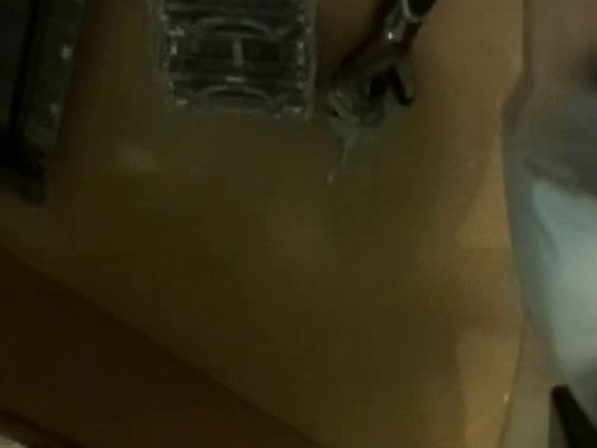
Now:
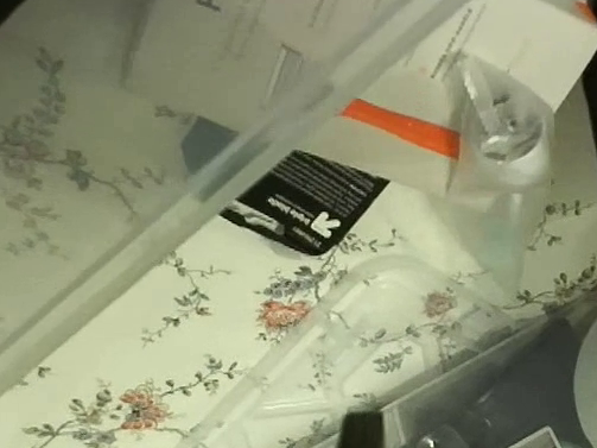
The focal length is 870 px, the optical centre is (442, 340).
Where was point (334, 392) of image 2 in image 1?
out of view
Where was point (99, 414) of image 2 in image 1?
out of view
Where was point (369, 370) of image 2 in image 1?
out of view
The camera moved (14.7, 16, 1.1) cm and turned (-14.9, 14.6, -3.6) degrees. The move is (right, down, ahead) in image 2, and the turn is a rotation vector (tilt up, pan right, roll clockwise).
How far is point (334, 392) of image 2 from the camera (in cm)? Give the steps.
Same point in image 1: out of view, so can't triangulate
Depth ≈ 62.1 cm
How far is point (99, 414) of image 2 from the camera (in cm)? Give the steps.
Same point in image 1: out of view, so can't triangulate
Depth ≈ 57.4 cm
